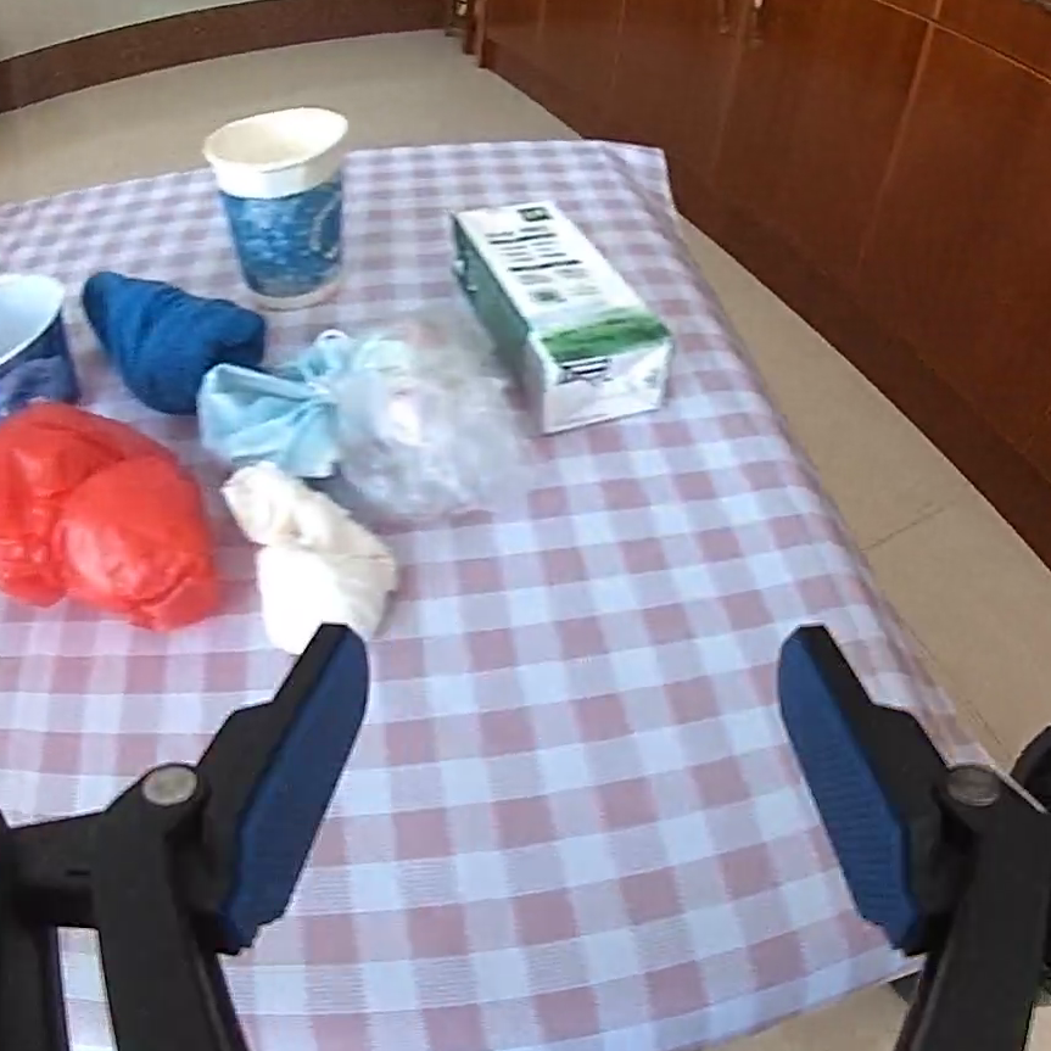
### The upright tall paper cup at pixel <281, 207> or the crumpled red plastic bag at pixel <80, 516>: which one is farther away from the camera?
the upright tall paper cup

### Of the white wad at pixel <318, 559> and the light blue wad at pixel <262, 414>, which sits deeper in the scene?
the light blue wad

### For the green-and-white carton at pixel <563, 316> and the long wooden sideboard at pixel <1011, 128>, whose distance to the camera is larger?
the long wooden sideboard

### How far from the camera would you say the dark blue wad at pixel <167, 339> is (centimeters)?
about 25.7 cm

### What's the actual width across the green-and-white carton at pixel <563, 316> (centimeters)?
about 6.1 cm

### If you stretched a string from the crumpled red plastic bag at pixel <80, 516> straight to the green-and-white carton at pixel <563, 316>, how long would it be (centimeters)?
about 19.1 cm

